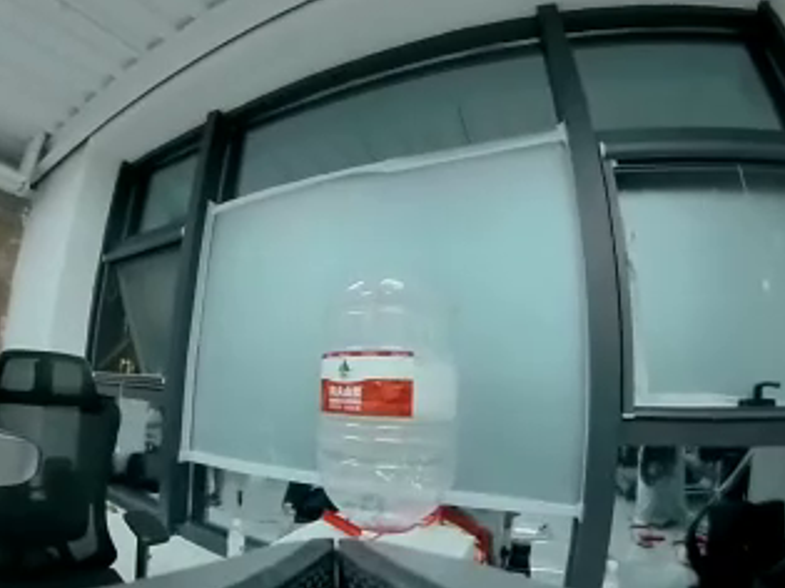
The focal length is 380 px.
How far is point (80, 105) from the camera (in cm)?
189.2
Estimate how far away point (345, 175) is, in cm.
141.5
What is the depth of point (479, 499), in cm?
106.3
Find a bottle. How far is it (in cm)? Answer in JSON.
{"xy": [385, 422], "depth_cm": 55.1}
